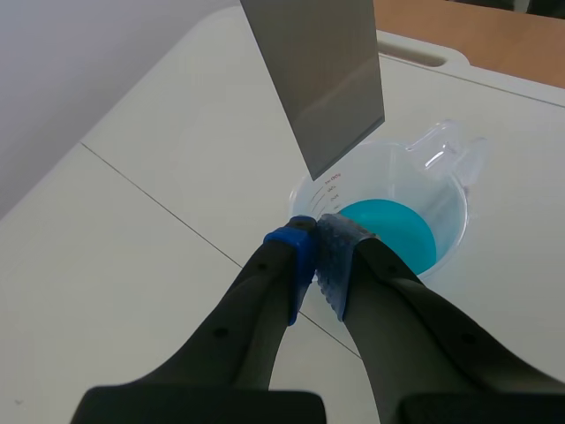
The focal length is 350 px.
Need the farther of the spot at (538, 320) and the spot at (253, 206) from the camera. spot at (253, 206)
Need the farther of the blue solution at (391, 234) and the spot at (153, 129) from the camera. spot at (153, 129)
Need the farther of the spot at (267, 288) and the spot at (23, 142) from the camera. spot at (23, 142)
What distance separates the spot at (533, 138) from the camera? Report lengths in centimeters. Leave out the unit. 27.4
Estimate how far from the lens the spot at (292, 334) is. Report lengths in centimeters. Leave out the unit. 25.7
The spot at (153, 129) to the spot at (23, 142), how far? Report lengths in centimeters. Leave out the unit. 24.6
